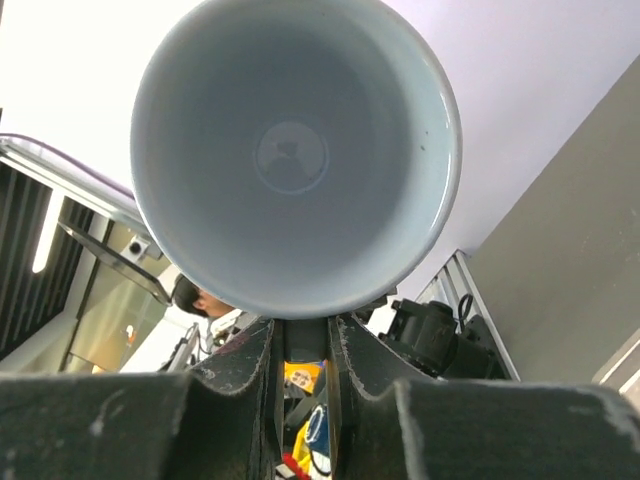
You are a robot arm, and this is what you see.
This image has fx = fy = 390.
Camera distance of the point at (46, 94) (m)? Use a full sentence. The scene depth at the point at (46, 94) is 0.71 m.
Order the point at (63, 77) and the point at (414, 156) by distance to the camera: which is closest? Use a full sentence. Between the point at (63, 77) and the point at (414, 156), the one more in the foreground is the point at (414, 156).
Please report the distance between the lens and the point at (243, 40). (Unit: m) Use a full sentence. From the lens, the point at (243, 40) is about 0.10 m away.
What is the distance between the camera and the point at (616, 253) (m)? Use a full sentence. Along the camera's viewing axis, the point at (616, 253) is 0.43 m out.
